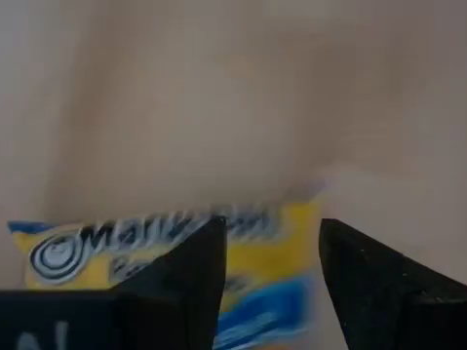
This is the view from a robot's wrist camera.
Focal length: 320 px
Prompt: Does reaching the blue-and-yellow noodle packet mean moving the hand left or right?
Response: left

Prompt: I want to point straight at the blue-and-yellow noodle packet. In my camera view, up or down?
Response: down

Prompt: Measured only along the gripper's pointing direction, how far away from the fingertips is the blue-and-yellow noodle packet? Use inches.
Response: 0.5 in

